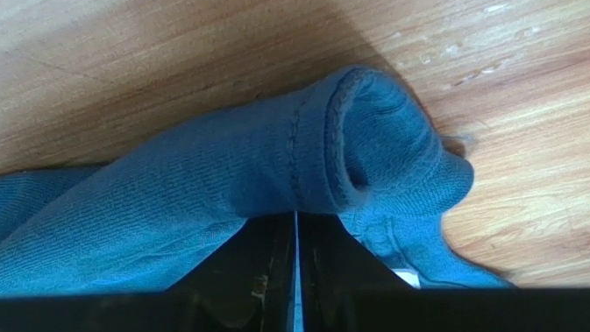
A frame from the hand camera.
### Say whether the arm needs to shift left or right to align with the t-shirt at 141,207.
Left.

